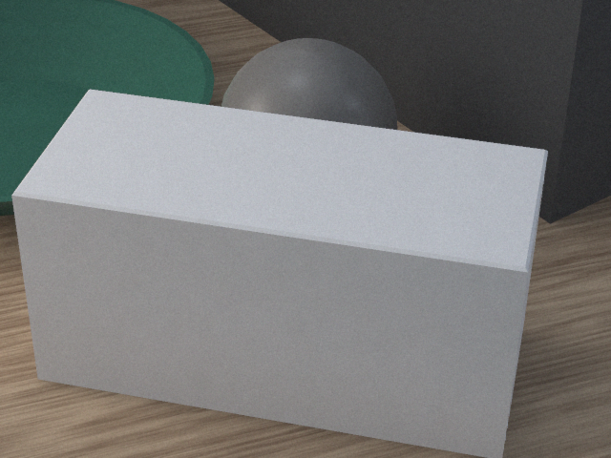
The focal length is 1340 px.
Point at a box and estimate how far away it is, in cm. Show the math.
Position in the image: (283, 267)
Endpoints: (18, 234), (526, 305)
Apparent size = √((526 - 18)² + (305 - 234)²) = 513 px
Physical size ≈ 12.8 cm
Depth = focal length · physical size / apparent size = 1340 · 12.8 / 513 = 33.4 cm
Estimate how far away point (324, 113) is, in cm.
39.7
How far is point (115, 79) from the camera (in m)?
0.490
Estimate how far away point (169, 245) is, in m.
0.331
